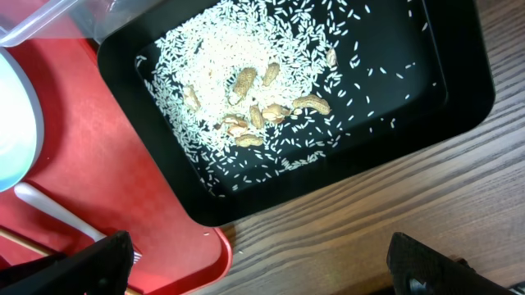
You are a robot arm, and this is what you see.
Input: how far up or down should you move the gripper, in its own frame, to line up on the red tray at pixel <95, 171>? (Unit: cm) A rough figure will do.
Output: 7 cm down.
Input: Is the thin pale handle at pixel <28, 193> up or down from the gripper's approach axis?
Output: Down.
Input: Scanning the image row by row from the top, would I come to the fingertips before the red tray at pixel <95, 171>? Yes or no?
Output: No.
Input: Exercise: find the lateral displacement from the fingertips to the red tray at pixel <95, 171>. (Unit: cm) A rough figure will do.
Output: 18 cm left.
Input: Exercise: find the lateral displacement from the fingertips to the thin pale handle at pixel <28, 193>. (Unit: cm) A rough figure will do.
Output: 26 cm left.
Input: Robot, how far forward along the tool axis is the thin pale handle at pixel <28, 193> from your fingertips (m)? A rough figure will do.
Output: 0.17 m.
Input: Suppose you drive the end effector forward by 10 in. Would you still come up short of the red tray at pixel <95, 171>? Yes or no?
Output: No.
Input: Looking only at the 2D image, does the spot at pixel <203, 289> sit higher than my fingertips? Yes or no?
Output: No.
